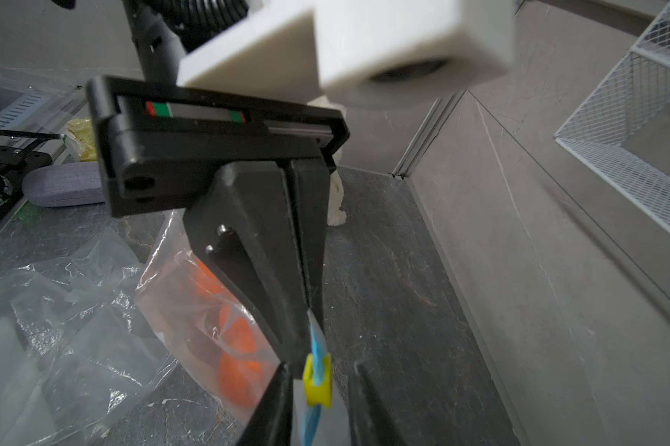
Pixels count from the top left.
<question>Estimate the distance between the fingertips and the yellow slider at (318, 379). (Unit: m) Reply in plain English.</question>
<answer>It measures 0.011 m.</answer>
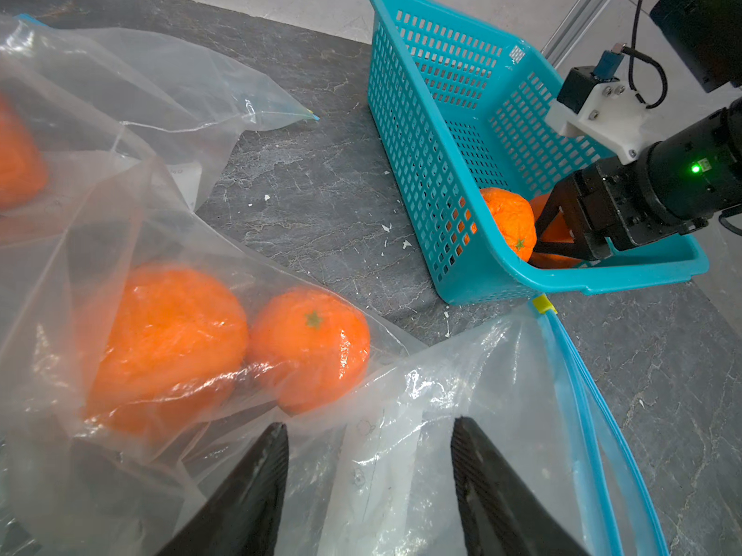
<question>Estimate the distance between the fingertips and the orange at (555, 229). (Unit: m) Reply in plain English.</question>
<answer>It measures 0.251 m.</answer>
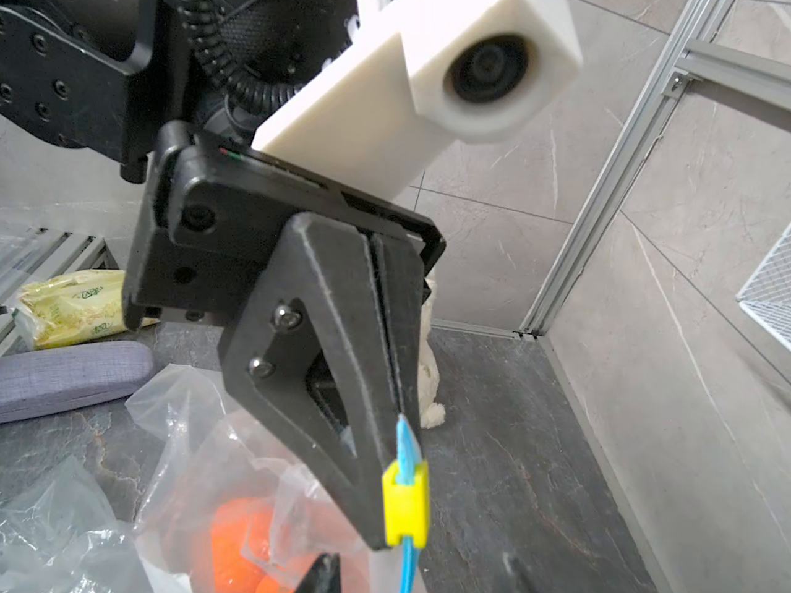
<question>Estimate the distance between the fingertips and the yellow slider at (405, 501). (Unit: m) Reply in plain English.</question>
<answer>It measures 0.020 m.</answer>
